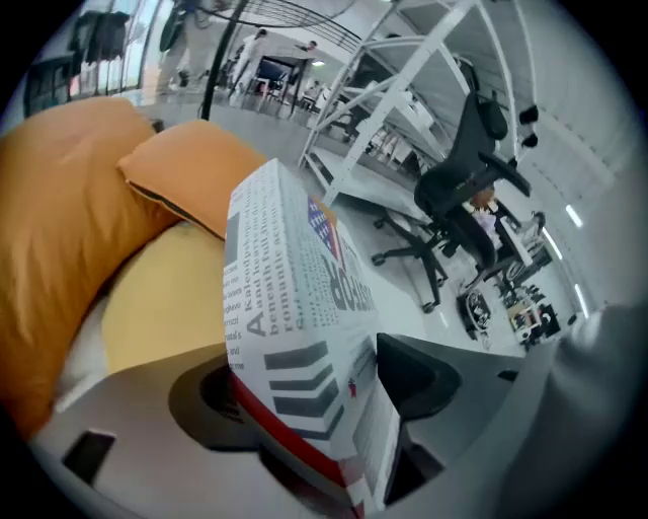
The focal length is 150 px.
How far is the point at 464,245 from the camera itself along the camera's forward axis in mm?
527

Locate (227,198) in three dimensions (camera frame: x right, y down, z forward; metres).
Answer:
(-0.115, -0.075, 0.161)

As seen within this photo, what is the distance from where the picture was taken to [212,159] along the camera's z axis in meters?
0.152

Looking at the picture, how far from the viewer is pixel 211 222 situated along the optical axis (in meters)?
0.155

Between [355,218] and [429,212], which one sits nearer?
[429,212]

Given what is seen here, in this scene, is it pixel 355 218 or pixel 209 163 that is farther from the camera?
pixel 355 218

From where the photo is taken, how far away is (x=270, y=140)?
0.909 m

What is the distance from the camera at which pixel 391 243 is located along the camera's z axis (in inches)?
38.94

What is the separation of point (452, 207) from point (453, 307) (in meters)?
0.844

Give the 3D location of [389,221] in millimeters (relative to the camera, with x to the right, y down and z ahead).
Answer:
(448, -259, 966)

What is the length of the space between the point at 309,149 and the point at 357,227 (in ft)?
2.390

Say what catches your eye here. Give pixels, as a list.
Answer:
- book (288,303)

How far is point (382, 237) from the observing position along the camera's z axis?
0.980 metres

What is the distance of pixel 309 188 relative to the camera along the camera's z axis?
3.206ft

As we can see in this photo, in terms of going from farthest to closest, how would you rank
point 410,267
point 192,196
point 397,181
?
point 397,181, point 410,267, point 192,196

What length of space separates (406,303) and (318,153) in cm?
113.5

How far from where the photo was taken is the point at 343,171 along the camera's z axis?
68.7 cm

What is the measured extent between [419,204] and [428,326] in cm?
66.1
